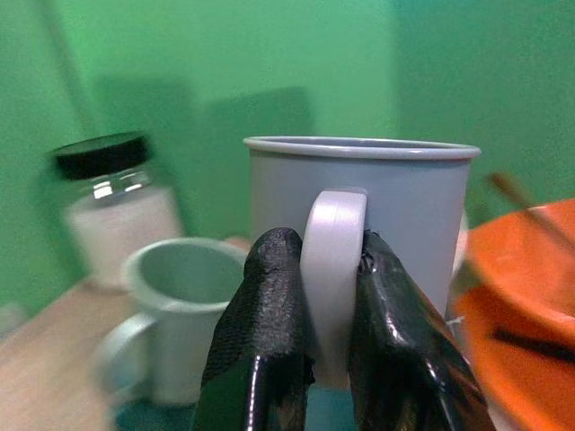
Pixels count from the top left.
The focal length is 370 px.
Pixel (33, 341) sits 13.2 inches from the camera.
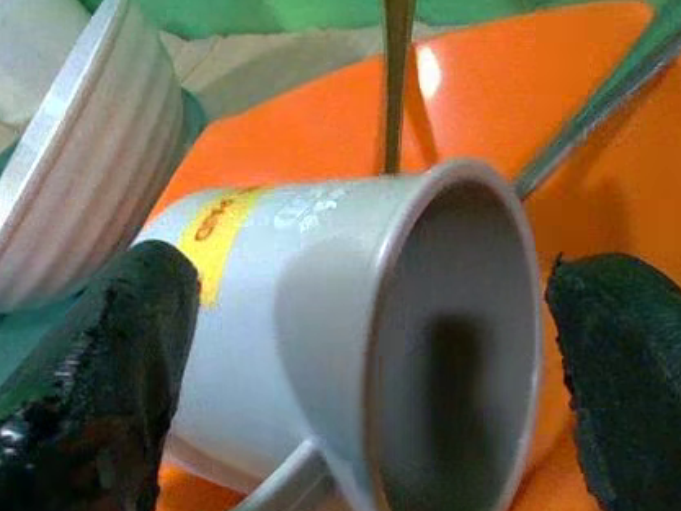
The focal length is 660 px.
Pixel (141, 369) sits 3.1 inches from the camera.
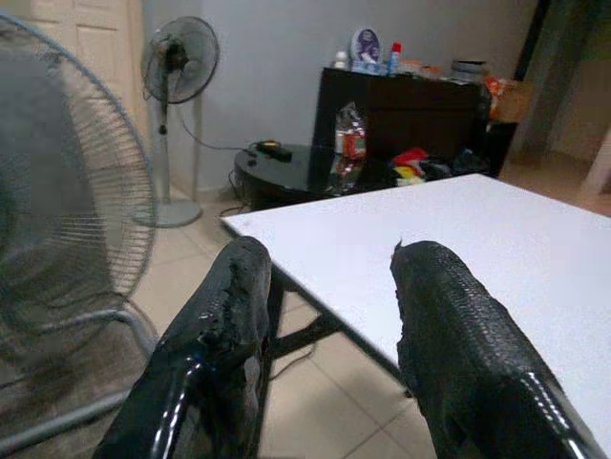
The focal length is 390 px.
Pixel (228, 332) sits 2.5 inches from the camera.
